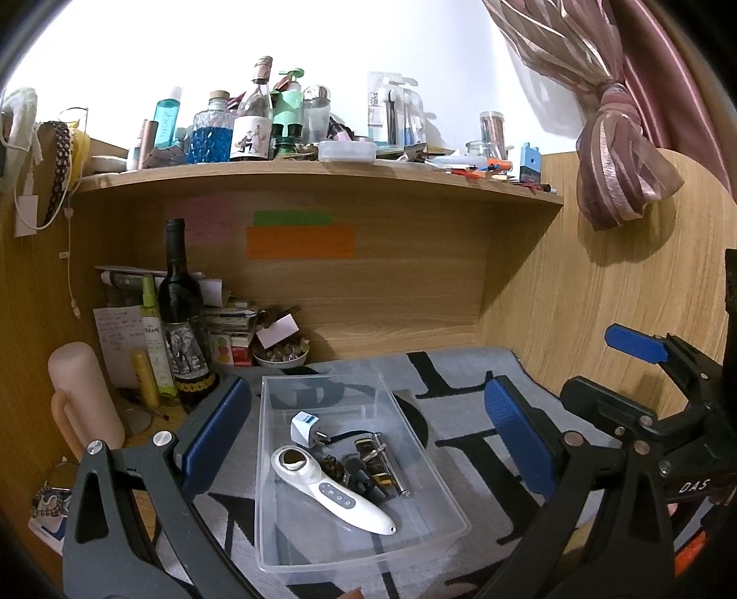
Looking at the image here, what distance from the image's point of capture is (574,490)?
0.043 meters

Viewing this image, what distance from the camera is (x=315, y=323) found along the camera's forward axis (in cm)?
57.2

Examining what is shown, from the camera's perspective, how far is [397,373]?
0.519 meters

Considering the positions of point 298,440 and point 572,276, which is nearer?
point 298,440

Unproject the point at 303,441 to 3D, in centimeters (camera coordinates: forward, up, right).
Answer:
(31.4, -17.8, -8.1)

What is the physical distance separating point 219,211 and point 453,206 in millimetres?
482

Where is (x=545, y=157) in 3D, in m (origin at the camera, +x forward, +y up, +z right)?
(0.409, 0.264, 0.333)

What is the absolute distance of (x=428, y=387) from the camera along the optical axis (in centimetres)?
48.1

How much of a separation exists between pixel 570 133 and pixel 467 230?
1.075 feet

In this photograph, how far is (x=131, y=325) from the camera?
329 mm

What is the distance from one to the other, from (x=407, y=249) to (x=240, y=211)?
343 millimetres

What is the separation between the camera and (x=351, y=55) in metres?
0.444

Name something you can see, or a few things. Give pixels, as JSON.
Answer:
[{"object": "clear plastic bin", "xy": [322, 548]}]

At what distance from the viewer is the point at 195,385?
341 millimetres

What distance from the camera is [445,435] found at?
36.1cm

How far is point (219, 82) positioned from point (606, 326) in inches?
33.12

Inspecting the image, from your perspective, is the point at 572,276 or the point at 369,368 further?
the point at 369,368

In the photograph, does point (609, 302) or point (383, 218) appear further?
point (383, 218)
